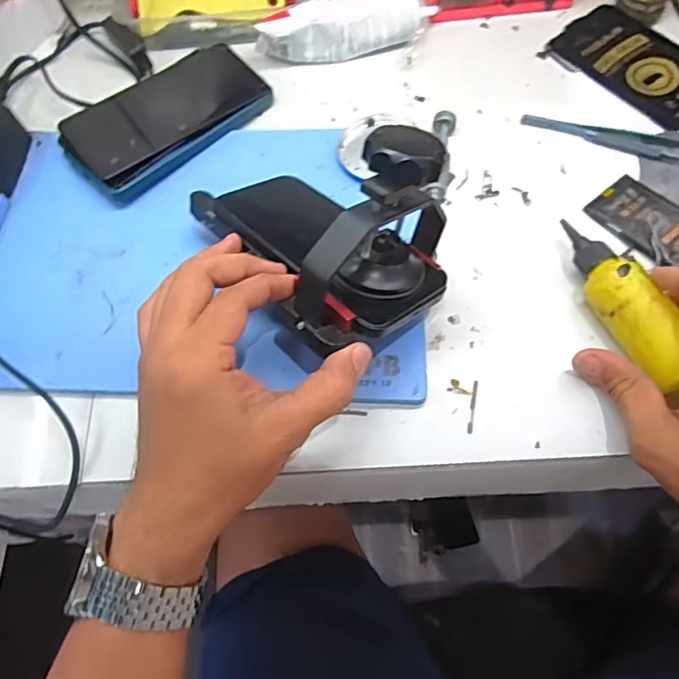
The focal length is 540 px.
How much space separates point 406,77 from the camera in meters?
0.448

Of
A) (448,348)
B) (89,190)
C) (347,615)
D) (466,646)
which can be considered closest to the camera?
(448,348)

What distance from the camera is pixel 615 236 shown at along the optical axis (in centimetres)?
37.4

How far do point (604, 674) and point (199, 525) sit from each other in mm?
414

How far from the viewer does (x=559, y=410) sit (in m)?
0.327

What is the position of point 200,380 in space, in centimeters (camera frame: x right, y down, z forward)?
(-6.4, 1.9, 24.6)

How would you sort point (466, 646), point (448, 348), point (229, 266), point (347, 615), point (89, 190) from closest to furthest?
point (229, 266) < point (448, 348) < point (89, 190) < point (347, 615) < point (466, 646)

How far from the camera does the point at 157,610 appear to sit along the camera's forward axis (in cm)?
25.4

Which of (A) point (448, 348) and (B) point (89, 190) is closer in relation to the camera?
(A) point (448, 348)

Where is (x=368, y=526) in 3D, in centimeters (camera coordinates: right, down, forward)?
(5.2, 35.1, 102.9)

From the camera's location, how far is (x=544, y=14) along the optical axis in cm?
47.5

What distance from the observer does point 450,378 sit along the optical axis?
1.114ft

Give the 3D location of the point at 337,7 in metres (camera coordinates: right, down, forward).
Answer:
(-0.002, -0.269, 0.434)

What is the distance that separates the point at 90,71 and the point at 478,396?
17.44 inches

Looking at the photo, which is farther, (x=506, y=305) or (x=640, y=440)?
(x=506, y=305)

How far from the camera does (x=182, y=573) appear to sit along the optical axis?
262mm

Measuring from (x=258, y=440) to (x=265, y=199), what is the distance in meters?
0.288

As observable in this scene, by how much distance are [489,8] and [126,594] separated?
0.526m

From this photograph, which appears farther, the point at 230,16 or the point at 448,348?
the point at 230,16

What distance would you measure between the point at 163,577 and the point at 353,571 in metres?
0.254

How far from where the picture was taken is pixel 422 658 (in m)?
0.462

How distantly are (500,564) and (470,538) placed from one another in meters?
0.064

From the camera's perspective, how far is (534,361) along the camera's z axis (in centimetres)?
34.2
